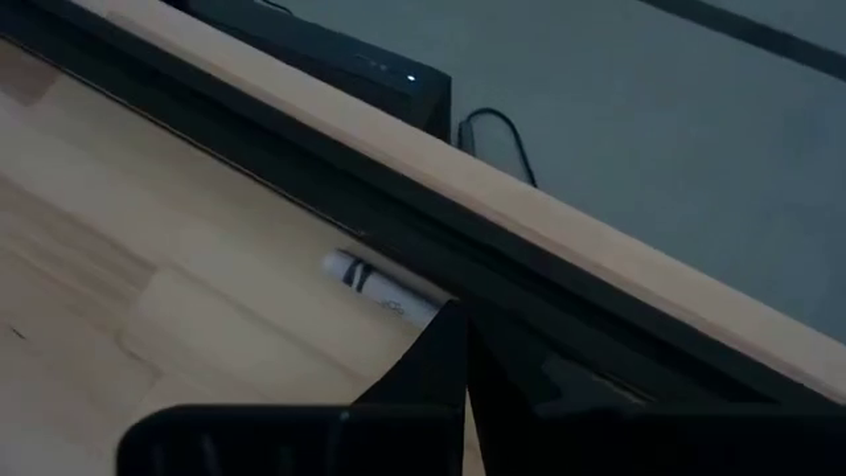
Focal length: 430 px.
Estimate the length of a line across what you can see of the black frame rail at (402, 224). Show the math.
Real span ≈ 2.2 cm
Edges: (387, 255), (423, 186)
Span in pixels = √((423 − 387)² + (255 − 186)²) = 78 px
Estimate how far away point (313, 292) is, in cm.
13.3
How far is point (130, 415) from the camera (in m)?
0.126
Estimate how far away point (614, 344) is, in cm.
10.9
